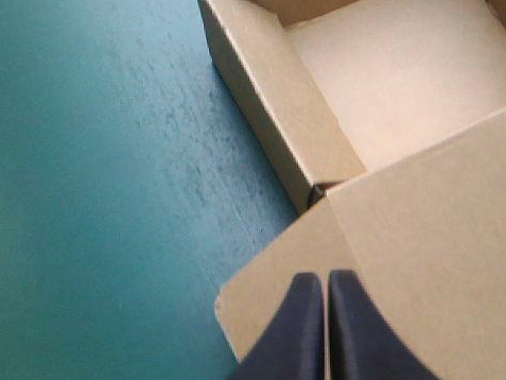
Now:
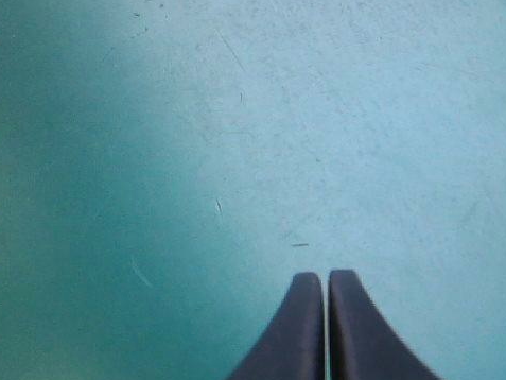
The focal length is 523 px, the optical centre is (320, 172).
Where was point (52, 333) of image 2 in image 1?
out of view
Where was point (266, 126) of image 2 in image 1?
hidden
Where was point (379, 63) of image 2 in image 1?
hidden
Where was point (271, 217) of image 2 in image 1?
out of view
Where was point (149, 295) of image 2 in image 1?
out of view
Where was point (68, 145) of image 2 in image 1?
out of view
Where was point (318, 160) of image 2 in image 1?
out of view
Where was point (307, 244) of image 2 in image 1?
out of view
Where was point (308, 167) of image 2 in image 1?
out of view
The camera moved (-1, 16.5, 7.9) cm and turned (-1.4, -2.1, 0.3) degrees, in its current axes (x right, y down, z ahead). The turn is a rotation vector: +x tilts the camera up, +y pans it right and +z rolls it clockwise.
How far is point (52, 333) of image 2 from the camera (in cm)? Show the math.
In image 1: out of view, so can't triangulate
Estimated depth ≈ 27.4 cm
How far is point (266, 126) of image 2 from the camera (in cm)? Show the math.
In image 1: hidden, so can't triangulate
Estimated depth ≈ 31.6 cm
